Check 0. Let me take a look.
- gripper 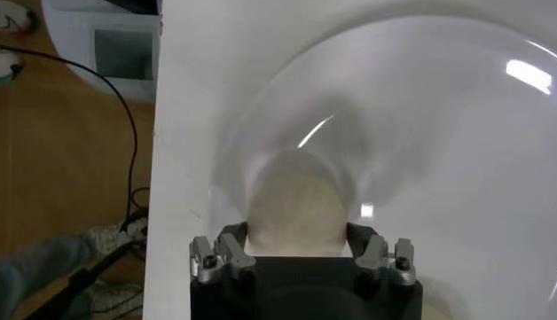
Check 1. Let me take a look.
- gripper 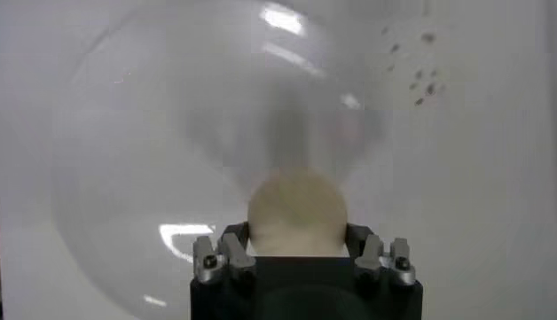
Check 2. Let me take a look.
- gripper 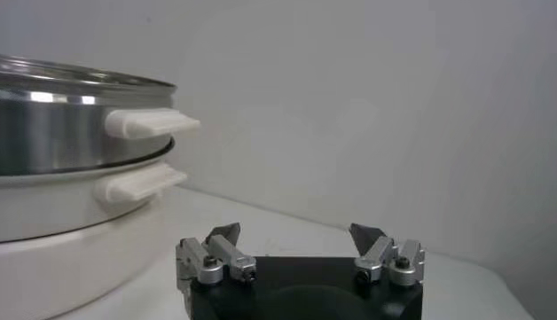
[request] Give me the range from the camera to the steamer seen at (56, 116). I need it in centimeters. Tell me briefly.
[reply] Looks like 22.5 centimetres.
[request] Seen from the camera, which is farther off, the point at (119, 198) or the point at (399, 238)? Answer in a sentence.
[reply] The farther one is the point at (399, 238).
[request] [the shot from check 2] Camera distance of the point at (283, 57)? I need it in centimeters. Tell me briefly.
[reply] Roughly 53.5 centimetres.
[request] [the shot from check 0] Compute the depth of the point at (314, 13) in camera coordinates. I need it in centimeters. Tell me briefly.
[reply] Close to 24.1 centimetres.
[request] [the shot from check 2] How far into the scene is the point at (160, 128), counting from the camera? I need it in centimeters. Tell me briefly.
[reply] About 26.0 centimetres from the camera.
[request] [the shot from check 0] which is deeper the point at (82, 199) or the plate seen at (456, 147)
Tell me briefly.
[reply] Looks like the point at (82, 199).
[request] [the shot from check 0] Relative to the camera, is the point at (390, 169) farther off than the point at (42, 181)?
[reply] No
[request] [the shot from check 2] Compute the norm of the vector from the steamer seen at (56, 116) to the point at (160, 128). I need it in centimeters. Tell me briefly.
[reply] About 7.4 centimetres, straight-line.
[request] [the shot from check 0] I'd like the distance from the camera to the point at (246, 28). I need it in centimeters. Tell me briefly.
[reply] 24.9 centimetres.
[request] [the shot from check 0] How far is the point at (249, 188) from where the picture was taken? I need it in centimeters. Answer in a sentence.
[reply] The depth is 24.4 centimetres.
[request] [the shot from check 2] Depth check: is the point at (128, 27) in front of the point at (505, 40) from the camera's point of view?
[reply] No
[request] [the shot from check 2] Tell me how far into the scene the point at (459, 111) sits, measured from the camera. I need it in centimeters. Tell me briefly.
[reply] Depth: 46.8 centimetres.
